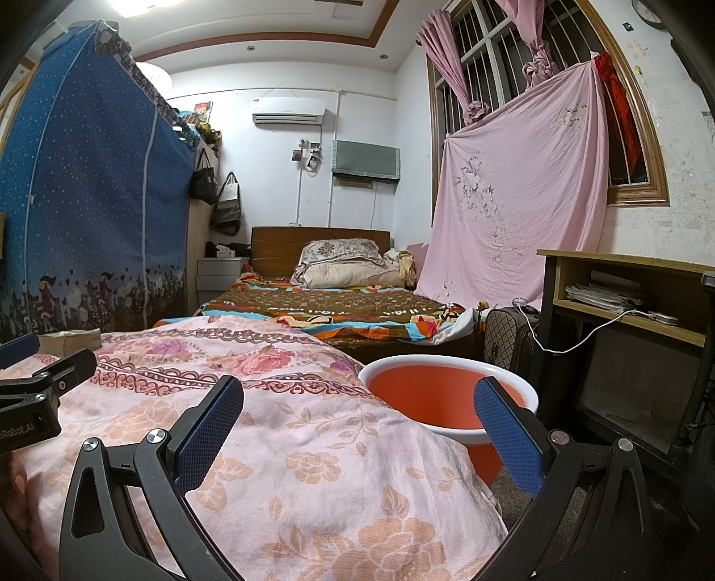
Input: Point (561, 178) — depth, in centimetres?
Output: 83.7
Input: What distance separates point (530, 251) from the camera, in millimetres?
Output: 1076
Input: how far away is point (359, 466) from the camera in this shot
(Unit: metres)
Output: 0.155
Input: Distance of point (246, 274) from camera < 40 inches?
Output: no
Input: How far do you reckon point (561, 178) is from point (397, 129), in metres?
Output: 2.350
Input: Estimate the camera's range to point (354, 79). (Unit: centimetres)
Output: 253.3
